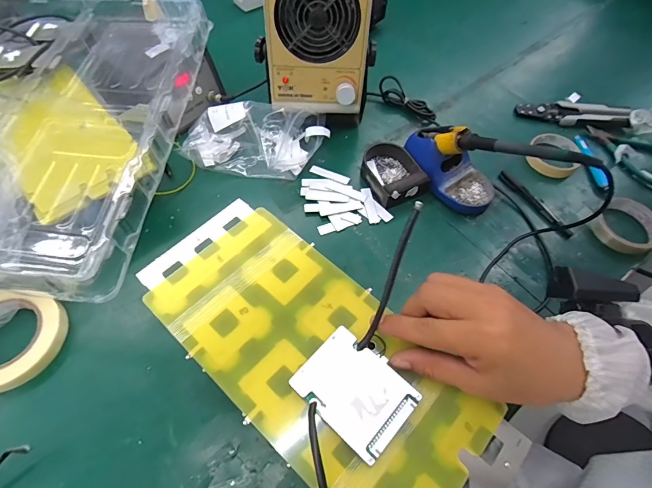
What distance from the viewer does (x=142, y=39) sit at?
1.879 feet

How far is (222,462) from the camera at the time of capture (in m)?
0.376

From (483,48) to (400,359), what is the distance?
0.740m

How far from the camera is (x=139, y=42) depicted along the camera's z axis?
1.862ft

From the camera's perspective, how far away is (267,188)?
55.8 centimetres

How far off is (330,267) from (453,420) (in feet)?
0.510

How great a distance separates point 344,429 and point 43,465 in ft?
1.100

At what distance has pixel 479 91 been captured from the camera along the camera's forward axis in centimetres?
67.6

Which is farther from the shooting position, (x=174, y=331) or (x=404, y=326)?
(x=174, y=331)

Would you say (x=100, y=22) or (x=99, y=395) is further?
(x=100, y=22)

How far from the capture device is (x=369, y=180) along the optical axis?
1.816ft

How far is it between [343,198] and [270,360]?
0.310m

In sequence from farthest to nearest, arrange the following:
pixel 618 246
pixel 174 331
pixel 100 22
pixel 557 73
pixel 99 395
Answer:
pixel 557 73 → pixel 100 22 → pixel 618 246 → pixel 99 395 → pixel 174 331

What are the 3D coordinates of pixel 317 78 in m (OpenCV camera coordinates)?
(-0.013, -0.244, 0.545)

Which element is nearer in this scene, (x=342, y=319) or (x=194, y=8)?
(x=342, y=319)

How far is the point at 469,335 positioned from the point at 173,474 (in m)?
0.325

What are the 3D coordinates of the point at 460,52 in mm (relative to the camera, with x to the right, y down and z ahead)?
(278, -397, 766)

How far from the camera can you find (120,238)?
397 mm

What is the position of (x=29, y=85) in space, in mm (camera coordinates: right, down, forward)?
(-375, -201, 469)

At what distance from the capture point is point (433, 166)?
53.3cm

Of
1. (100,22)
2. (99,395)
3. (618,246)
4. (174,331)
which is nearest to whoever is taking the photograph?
(174,331)

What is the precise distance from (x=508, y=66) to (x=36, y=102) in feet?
2.577

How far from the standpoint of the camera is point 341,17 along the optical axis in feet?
1.603
